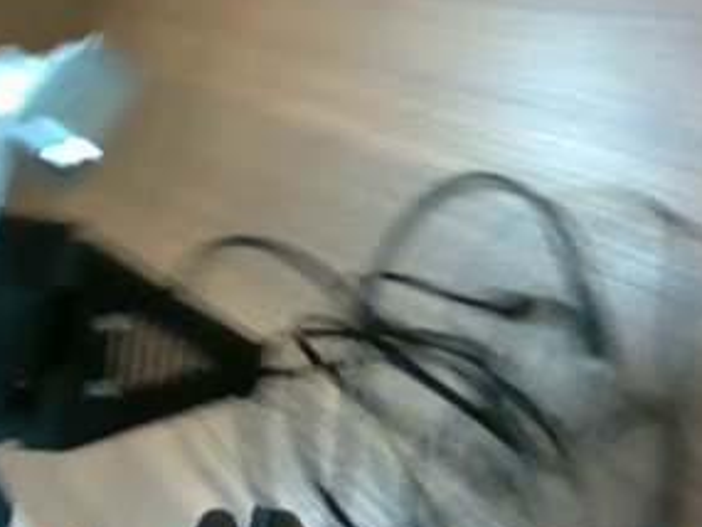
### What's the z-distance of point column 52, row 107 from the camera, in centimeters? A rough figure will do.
roughly 24 centimeters

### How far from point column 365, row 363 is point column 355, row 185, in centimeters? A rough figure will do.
roughly 11 centimeters

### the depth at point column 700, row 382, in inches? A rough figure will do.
roughly 14 inches

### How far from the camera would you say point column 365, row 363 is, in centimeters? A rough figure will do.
roughly 46 centimeters

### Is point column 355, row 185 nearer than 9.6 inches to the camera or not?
no

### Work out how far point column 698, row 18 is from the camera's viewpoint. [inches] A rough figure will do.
roughly 15 inches

